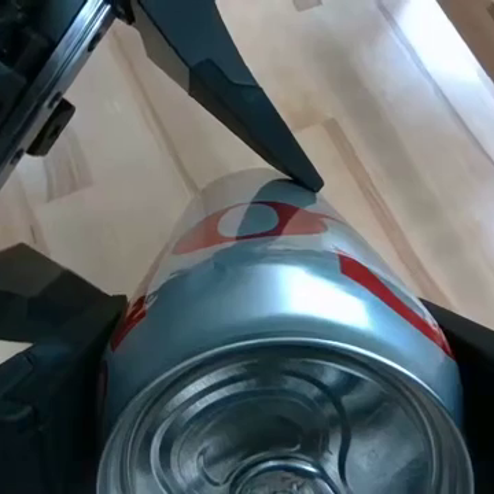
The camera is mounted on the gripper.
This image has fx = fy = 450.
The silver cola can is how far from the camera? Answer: The silver cola can has a depth from the camera of 65 millimetres.
